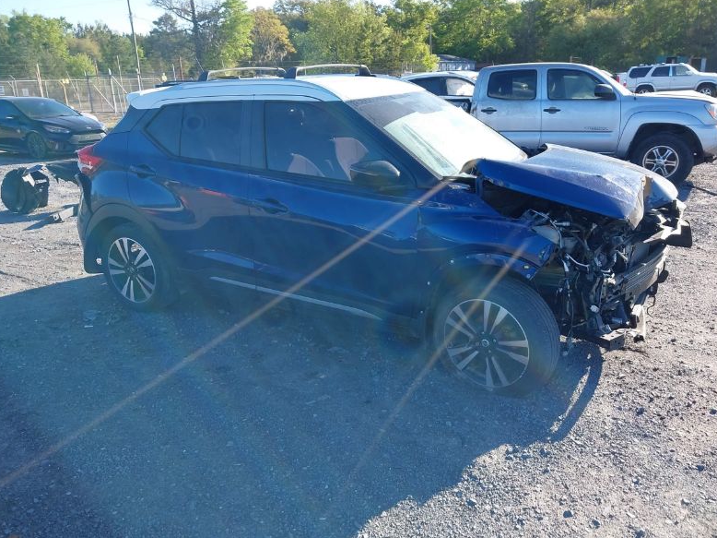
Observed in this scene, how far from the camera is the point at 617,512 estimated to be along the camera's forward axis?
277cm

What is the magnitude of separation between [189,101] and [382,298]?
7.36 feet

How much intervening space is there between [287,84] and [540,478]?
9.99 feet

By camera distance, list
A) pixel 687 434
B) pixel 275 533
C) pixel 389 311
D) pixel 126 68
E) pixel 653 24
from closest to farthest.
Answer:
1. pixel 275 533
2. pixel 687 434
3. pixel 389 311
4. pixel 653 24
5. pixel 126 68

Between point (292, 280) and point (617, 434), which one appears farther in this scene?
point (292, 280)

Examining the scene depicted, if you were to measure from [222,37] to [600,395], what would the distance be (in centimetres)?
5537

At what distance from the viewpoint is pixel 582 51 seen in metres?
56.0

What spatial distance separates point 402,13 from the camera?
53.0 m

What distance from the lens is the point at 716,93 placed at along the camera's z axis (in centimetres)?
2877

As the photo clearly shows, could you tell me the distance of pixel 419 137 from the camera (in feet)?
13.5

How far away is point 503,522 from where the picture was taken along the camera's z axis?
2742mm

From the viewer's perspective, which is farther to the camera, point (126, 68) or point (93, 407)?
point (126, 68)

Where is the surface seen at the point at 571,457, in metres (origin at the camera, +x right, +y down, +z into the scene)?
(1.15, 1.01, 3.17)

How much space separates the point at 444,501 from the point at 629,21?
62118 mm

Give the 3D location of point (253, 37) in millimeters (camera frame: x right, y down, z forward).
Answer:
(-12322, -27272, 70151)

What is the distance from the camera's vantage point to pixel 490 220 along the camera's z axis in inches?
140

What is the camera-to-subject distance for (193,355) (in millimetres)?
4433

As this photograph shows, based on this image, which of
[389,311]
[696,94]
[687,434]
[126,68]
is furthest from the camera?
[126,68]

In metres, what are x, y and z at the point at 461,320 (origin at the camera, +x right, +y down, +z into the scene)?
(0.64, 0.32, 3.67)

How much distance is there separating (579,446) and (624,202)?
1.42m

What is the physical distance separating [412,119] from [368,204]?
2.77 feet

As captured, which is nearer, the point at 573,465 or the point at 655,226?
the point at 573,465

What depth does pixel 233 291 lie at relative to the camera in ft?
15.0
